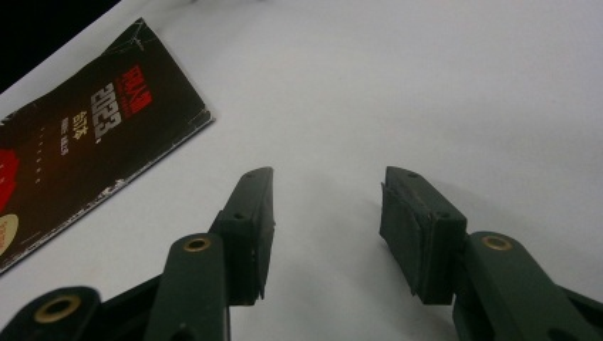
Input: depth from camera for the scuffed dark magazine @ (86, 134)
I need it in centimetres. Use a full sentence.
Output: From the viewpoint of this photo, the scuffed dark magazine @ (86, 134) is 23.7 cm away.
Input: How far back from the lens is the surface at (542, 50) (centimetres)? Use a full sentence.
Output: The camera sees the surface at (542, 50) at a depth of 13.6 cm.
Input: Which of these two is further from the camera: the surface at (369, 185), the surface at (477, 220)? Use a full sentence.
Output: Comparing how far the surface at (369, 185) and the surface at (477, 220) are from the camera, the farther is the surface at (369, 185).
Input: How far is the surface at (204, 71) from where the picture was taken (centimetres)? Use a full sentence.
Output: The surface at (204, 71) lies at roughly 23.4 cm from the camera.
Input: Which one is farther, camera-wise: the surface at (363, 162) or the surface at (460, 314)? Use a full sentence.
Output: From the camera's viewpoint, the farther of the surface at (363, 162) and the surface at (460, 314) is the surface at (363, 162).
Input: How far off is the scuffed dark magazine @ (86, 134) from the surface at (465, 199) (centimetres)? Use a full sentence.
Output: Going straight from the surface at (465, 199) to the scuffed dark magazine @ (86, 134) covers 26.1 cm.
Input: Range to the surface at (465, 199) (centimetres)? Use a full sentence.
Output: The camera sees the surface at (465, 199) at a depth of 11.1 cm.
